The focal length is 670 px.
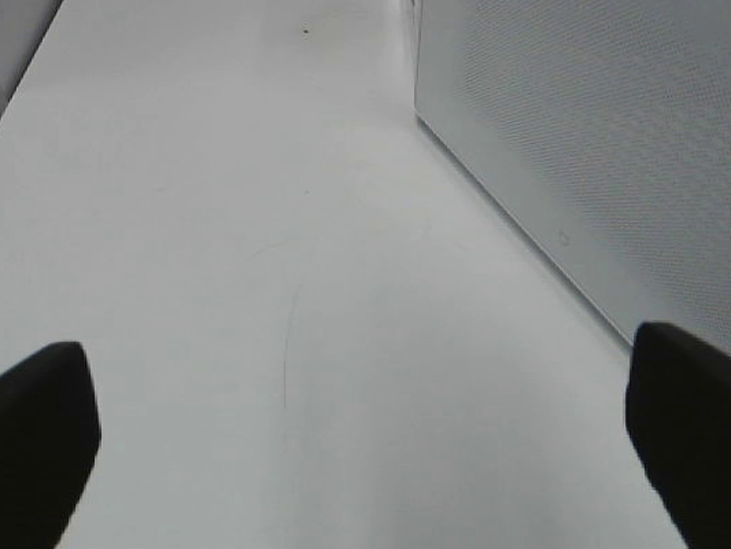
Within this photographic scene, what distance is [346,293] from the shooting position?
440 mm

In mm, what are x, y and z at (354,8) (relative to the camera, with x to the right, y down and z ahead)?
(-11, -259, 649)

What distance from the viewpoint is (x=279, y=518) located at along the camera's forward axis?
1.162ft

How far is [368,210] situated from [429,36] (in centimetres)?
13.0

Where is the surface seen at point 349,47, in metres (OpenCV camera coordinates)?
(-0.015, -0.208, 0.610)

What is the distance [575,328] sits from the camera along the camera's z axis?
1.386 ft

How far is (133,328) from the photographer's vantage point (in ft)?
1.394

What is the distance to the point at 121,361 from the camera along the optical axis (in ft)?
1.348

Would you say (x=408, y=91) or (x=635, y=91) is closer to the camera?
(x=635, y=91)

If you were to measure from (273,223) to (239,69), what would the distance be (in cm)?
19.0

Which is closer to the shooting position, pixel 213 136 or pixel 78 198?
pixel 78 198

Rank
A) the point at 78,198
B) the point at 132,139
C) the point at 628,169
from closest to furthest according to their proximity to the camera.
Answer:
1. the point at 628,169
2. the point at 78,198
3. the point at 132,139

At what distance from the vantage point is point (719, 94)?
0.909 ft

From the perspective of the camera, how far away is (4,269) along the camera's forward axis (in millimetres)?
455

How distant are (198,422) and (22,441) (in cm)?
29.6

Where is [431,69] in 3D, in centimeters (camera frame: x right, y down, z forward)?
(4.8, -14.9, 48.6)

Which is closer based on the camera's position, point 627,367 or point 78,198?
point 627,367

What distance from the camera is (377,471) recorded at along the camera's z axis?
0.368 meters

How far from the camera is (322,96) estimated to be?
1.856 ft

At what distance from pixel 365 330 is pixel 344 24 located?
346 mm

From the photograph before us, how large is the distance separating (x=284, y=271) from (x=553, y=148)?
188 millimetres

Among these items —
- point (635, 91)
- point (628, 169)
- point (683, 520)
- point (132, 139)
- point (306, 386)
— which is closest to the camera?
point (683, 520)

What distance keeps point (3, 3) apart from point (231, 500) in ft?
1.550
